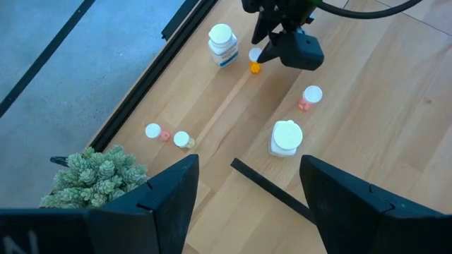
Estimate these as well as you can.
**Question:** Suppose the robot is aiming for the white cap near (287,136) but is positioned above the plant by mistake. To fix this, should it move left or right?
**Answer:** right

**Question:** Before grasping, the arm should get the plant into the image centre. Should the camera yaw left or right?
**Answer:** left

